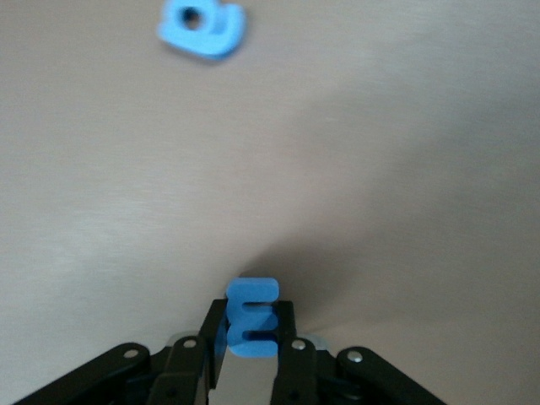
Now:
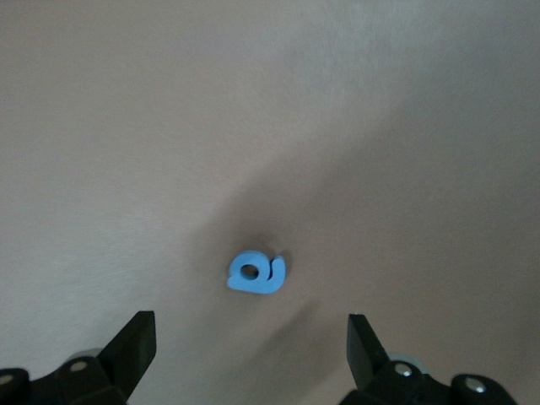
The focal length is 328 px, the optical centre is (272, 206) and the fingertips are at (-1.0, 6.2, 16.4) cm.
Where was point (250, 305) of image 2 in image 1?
[186, 81]
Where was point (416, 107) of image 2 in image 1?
out of view
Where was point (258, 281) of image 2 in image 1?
[201, 34]
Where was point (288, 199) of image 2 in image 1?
out of view
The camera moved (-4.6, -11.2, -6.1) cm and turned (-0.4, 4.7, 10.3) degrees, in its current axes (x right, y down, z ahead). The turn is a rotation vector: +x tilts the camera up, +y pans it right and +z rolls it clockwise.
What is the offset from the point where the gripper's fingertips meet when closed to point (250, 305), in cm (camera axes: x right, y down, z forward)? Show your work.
In image 1: (186, 81)
Lens distortion: small
With the camera's turn undone = (186, 81) rotated by (0.4, -4.7, -10.3) degrees = (134, 95)
Parallax in y = 95 - 305 = -210 px
Pixels from centre = 95 - 206 = -111 px
Depth = (focal length * move down - pixels from centre * move ahead) / parallax = (328 * (-11.2) - (-111) * (-6.1)) / (-210) = (-3673.6 - 677.1) / (-210) = -4350.7 / (-210) = 20.7 cm
Right of the camera = (x - centre x) * depth / focal length = (250 - 272) * 20.7 / 328 = -1.4 cm
Down from the camera = (y - centre y) * depth / focal length = (305 - 206) * 20.7 / 328 = 6.2 cm
From the fingertips = (right, down, depth) - fingertips = (-1.4, 6.2, 20.7) - (-1.0, 6.2, 16.4) = (-0.4, 0.0, 4.3) cm
If I closed now, would that point be between the fingertips? no
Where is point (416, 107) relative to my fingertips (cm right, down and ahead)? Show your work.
In image 1: out of view, so can't triangulate
Estimated depth: about 18.8 cm
Right of the camera = (x - centre x) * depth / focal length = (416 - 272) * 18.8 / 328 = 8.3 cm
Down from the camera = (y - centre y) * depth / focal length = (107 - 206) * 18.8 / 328 = -5.7 cm
From the fingertips = (right, down, depth) - fingertips = (8.3, -5.7, 18.8) - (-1.0, 6.2, 16.4) = (9.3, -11.9, 2.4) cm
If I closed now, would that point be between the fingertips? no
